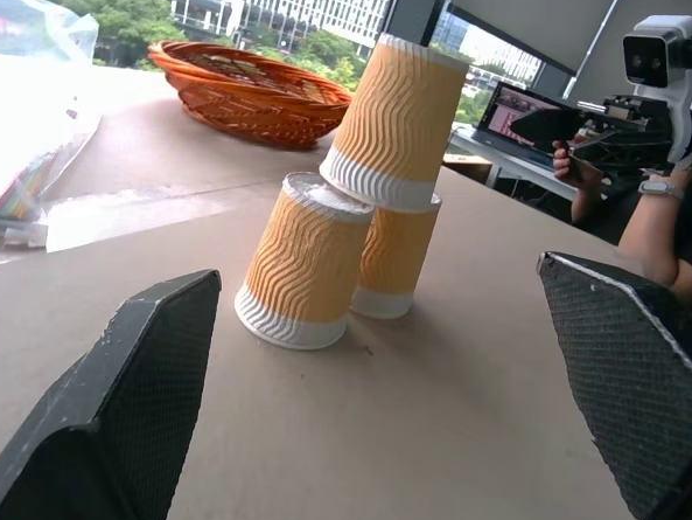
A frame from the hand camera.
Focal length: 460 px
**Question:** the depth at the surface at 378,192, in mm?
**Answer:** 259

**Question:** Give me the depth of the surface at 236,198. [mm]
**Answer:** 404

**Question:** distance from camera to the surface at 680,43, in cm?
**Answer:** 38.8

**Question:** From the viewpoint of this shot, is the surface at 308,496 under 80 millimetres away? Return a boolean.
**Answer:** False

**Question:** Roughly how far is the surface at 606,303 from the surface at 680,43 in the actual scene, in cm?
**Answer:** 43.5

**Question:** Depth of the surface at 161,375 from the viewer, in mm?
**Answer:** 71

